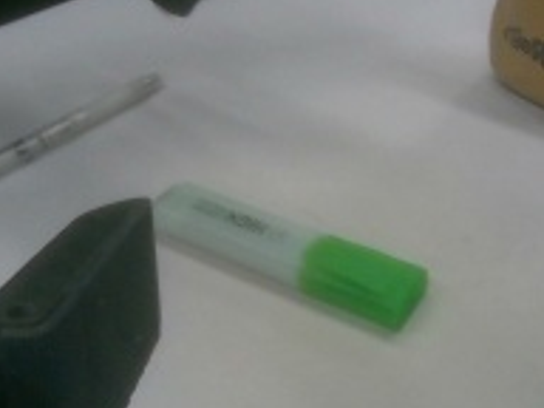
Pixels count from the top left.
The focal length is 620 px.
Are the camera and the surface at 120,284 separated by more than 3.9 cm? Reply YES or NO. YES
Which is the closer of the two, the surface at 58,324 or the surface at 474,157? The surface at 58,324
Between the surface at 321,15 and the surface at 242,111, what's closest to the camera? The surface at 242,111
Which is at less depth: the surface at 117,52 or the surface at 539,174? The surface at 539,174
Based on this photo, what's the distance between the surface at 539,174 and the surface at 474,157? 2.9 cm
